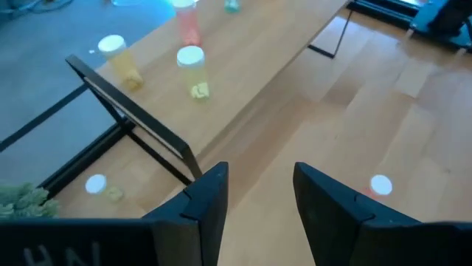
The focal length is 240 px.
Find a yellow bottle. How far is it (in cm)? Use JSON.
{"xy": [112, 44], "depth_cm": 24.8}
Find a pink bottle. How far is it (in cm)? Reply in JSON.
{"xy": [187, 23], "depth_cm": 30.5}
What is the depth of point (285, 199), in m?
0.367
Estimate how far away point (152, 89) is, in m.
0.298
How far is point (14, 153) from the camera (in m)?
1.394
